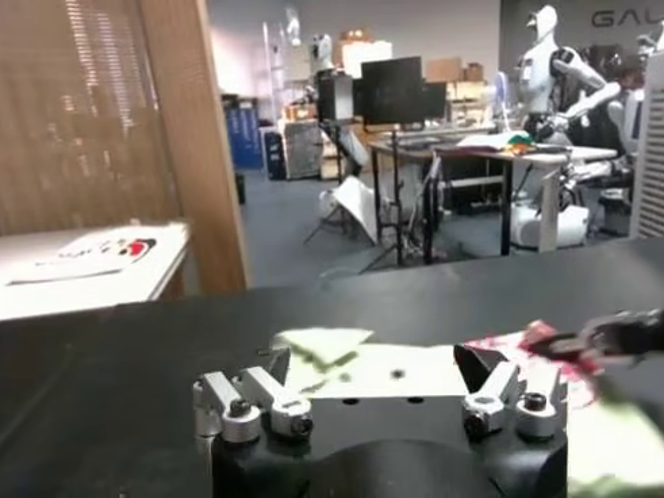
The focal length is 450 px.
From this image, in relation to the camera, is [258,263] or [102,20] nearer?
[102,20]

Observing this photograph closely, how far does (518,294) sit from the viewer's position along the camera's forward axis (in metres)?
0.589

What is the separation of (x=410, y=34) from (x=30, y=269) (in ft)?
23.152

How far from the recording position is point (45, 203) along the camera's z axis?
1.325m

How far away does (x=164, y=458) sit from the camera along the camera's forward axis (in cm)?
36.7

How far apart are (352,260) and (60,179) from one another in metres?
2.052

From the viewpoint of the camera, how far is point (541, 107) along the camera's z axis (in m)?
2.771

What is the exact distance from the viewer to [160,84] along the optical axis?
1.286 metres

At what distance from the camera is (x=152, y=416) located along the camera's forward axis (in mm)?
422

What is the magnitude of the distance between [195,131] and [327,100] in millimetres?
2130

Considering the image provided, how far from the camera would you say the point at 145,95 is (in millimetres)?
1296

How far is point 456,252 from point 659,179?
1743 mm

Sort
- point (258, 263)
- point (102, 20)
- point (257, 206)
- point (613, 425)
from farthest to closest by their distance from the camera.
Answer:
point (257, 206)
point (258, 263)
point (102, 20)
point (613, 425)

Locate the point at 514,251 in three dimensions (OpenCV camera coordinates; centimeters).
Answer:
(123.1, 1.4, 292.4)

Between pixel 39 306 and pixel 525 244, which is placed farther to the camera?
pixel 525 244

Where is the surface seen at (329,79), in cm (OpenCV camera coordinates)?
(-1.5, -115.4, 303.4)

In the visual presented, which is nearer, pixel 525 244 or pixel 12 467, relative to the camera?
pixel 12 467

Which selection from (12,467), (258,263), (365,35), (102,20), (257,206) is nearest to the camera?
(12,467)

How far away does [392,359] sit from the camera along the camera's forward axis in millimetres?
465

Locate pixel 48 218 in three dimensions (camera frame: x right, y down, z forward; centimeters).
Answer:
(-83.0, -8.9, 134.0)

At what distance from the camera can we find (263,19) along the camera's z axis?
22.906 feet

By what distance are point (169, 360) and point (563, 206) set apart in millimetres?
2089

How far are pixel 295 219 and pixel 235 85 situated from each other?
3.873 m
